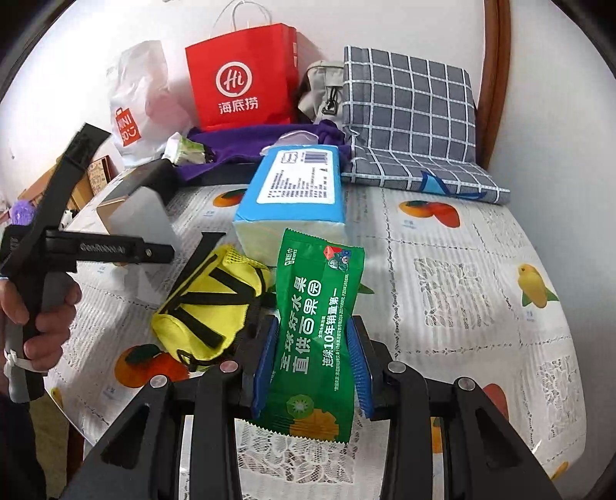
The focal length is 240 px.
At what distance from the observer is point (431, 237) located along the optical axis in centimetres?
23.7

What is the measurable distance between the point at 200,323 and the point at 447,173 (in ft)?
1.189

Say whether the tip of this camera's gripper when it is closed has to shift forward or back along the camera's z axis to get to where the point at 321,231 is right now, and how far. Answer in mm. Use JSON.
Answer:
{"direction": "forward", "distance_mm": 51}

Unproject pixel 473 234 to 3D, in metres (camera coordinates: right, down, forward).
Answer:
(0.196, -0.034, 0.241)

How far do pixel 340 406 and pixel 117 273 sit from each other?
11.13 inches

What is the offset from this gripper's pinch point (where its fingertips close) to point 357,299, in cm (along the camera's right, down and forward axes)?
(3.4, -0.6, 5.9)

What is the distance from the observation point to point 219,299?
0.175 meters

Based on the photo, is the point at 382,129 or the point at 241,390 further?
the point at 382,129

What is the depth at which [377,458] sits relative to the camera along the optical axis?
104mm

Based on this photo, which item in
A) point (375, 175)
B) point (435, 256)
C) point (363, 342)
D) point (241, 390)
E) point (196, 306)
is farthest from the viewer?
point (375, 175)

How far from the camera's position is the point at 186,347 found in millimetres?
135

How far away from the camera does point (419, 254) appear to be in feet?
0.723

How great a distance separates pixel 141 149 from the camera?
41.9cm

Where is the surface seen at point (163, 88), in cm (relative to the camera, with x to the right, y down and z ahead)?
(-35.7, -41.4, 36.5)

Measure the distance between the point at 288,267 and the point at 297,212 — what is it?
0.184 feet

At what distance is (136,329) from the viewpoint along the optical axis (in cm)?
16.9

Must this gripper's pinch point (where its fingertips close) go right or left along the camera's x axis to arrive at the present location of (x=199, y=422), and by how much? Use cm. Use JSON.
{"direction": "left", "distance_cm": 3.3}

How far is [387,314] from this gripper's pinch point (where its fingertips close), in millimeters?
75

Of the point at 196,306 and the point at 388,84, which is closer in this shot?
the point at 196,306

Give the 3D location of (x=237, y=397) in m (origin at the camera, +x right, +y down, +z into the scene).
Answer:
(-0.025, 0.045, 0.067)

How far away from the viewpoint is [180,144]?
342mm

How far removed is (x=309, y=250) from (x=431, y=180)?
24.0 cm

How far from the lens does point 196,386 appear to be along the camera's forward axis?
0.070 meters

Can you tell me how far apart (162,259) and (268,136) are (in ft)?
1.234

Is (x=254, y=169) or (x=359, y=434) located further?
(x=254, y=169)

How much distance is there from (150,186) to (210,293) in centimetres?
20.9

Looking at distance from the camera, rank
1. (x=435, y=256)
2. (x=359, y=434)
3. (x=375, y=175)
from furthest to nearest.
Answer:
(x=375, y=175) > (x=435, y=256) > (x=359, y=434)
